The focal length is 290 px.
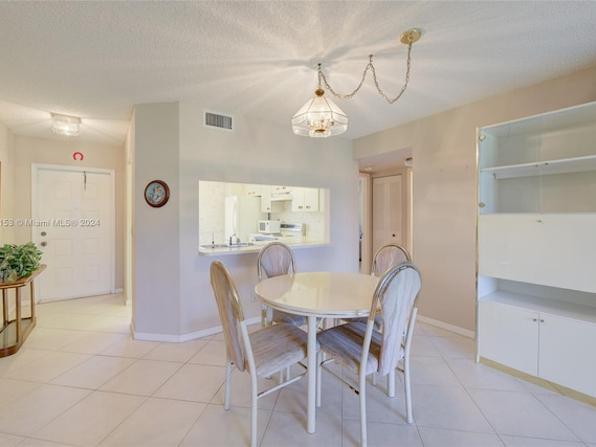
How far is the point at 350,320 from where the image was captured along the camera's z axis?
242cm

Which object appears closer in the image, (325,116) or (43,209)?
(325,116)

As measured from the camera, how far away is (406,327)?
1869 mm

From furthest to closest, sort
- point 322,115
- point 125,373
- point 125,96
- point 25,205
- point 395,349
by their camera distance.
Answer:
point 25,205 → point 125,96 → point 125,373 → point 322,115 → point 395,349

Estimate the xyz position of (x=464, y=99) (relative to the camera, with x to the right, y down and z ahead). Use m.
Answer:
(1.69, -1.25, 2.91)

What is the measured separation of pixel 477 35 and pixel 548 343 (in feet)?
7.34

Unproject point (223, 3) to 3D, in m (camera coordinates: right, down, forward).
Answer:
(-0.41, -1.21, 1.59)

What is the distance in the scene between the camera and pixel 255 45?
1959 mm

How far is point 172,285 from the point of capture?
301 cm

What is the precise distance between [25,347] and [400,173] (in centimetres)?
572

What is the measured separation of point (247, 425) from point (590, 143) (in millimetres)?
3257

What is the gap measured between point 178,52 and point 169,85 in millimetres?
600

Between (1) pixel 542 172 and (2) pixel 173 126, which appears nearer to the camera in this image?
(1) pixel 542 172

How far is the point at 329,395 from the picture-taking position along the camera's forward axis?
2095 mm

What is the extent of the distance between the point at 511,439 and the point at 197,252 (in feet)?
9.45

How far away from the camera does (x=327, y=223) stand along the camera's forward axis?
4.21 meters

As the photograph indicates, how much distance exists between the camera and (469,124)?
3.00 m

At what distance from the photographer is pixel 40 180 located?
14.0 ft

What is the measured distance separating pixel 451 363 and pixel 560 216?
1.47m

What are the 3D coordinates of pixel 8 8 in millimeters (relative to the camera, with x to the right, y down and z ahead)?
(-1633, -1213, 1645)

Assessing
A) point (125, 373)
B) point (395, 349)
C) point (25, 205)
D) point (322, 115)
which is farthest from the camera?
point (25, 205)

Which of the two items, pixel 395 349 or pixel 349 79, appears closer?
pixel 395 349

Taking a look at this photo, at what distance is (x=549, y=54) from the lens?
2092mm
